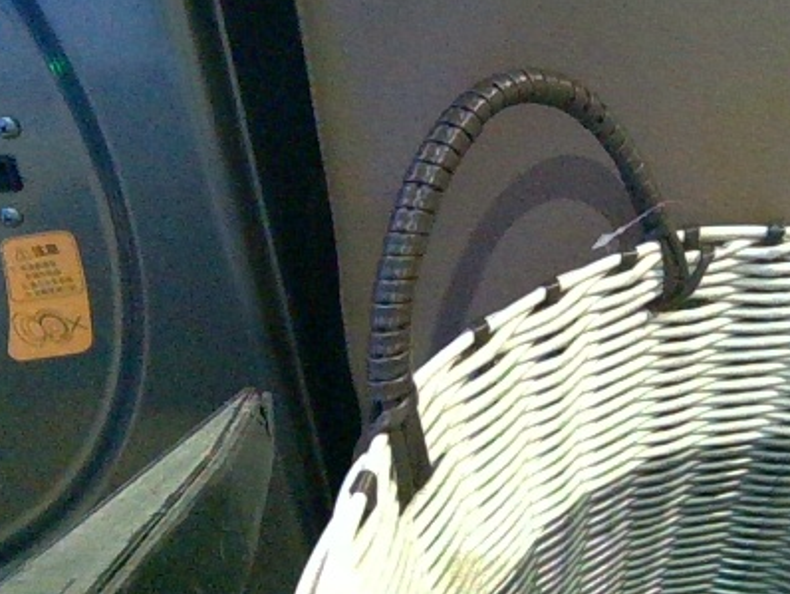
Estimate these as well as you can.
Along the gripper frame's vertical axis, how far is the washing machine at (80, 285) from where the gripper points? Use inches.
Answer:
down 4.3 inches
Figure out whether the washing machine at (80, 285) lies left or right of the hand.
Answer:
left
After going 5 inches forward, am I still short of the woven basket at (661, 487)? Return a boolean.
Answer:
true
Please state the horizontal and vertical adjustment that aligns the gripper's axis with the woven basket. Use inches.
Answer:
right 2.4 inches; down 8.7 inches
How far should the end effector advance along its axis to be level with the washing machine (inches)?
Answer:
7.3 inches
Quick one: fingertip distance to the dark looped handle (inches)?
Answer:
6.3 inches
